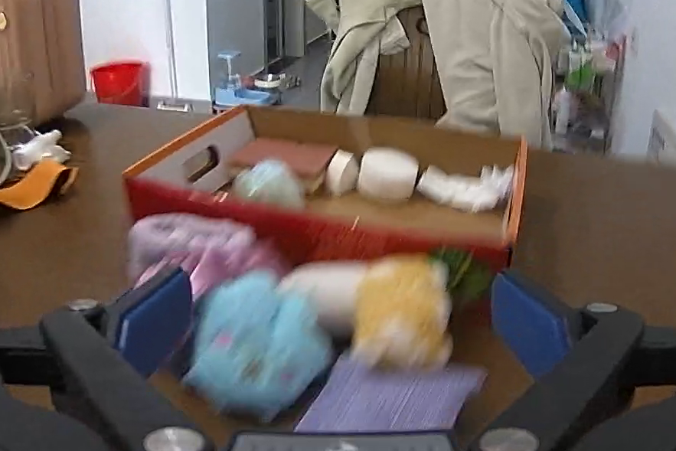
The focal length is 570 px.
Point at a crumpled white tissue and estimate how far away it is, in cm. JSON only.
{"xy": [462, 187], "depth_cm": 56.9}
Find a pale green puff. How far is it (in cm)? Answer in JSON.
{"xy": [268, 184], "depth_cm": 49.9}
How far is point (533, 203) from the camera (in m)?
0.57
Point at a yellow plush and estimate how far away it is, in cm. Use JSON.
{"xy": [404, 310], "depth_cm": 31.1}
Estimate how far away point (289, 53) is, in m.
4.28
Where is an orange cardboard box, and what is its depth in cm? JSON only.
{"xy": [312, 237], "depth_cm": 40.8}
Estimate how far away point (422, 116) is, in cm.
124.2
